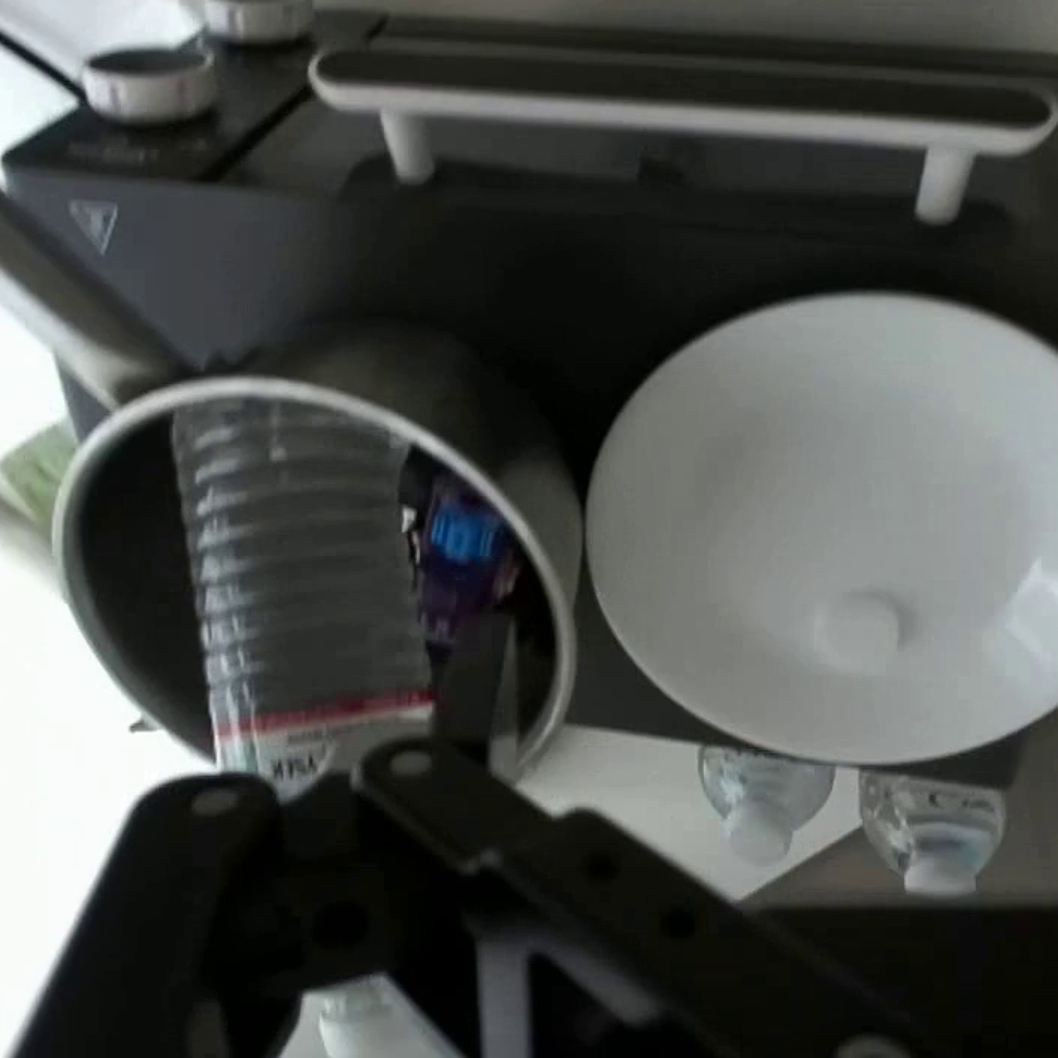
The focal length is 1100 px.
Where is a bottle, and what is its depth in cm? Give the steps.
Position in the image: (934, 821)
Edge pixels: (863, 829), (997, 846)
Apparent size = √((997 − 863)² + (846 − 829)²) = 135 px
Physical size ≈ 5.7 cm
Depth = focal length × physical size / apparent size = 1100 × 5.7 / 135 = 46.4 cm
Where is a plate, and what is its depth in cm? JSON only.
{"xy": [868, 499], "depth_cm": 34.2}
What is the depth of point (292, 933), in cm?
11.1
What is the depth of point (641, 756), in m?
0.690
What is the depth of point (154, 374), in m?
0.290
